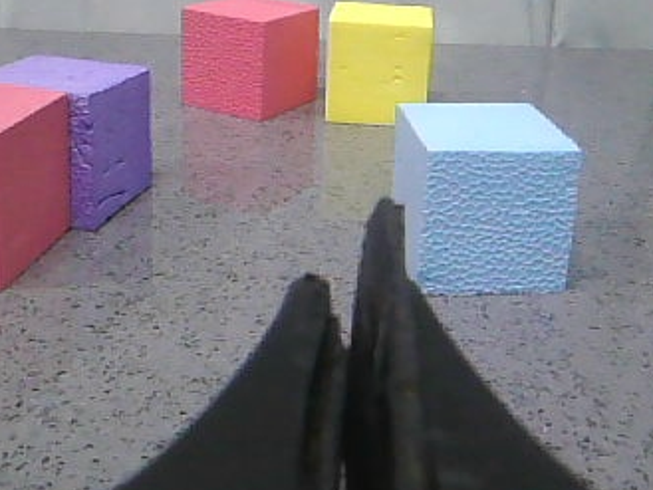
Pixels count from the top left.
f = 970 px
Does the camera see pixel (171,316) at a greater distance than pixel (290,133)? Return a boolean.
false
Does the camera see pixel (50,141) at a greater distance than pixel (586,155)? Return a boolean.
false
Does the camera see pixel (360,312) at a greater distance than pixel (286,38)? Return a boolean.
false
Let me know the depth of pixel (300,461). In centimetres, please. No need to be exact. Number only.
7
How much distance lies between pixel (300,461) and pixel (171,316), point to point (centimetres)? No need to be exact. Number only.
29
